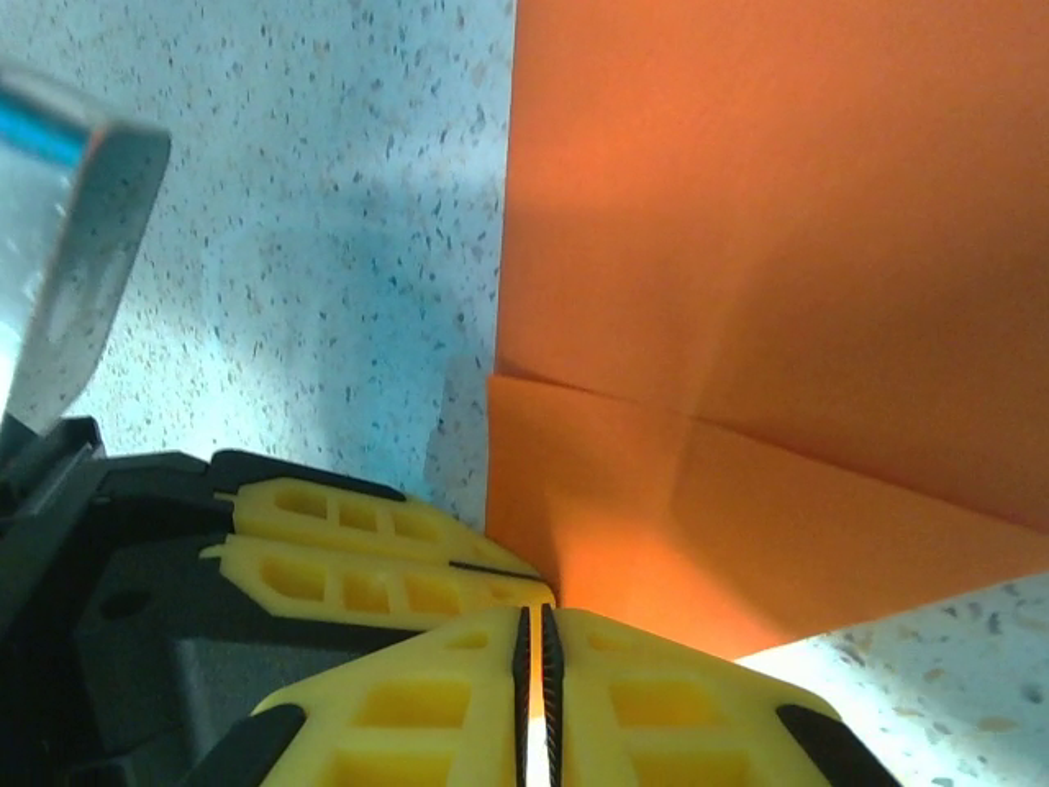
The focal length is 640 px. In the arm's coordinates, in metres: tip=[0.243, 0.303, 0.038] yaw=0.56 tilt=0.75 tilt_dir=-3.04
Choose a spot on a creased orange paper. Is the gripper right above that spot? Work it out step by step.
Creased orange paper: at (772, 246)
Going straight down, the gripper lands at: (642, 571)
Error right in the image ≈ 0.022 m
Error up in the image ≈ 0.056 m
Image right, in the arm's axes = (cos(yaw), sin(yaw)) = (cos(0.56), sin(0.56)) = (0.847, 0.531)
Image up, in the arm's axes = (-sin(yaw), cos(yaw)) = (-0.531, 0.847)
Move = error right × image right + error up × image up = 0.022 × (0.847, 0.531) + 0.056 × (-0.531, 0.847) = (-0.011, 0.059) m
New position = tip + move = (0.243, 0.303) + (-0.011, 0.059) = (0.232, 0.362) m
Distance to move = √((-0.011)² + 0.059²) = 0.060 m
Lined up (within 0.02 m)? 0.060 ≥ 0.02, so no
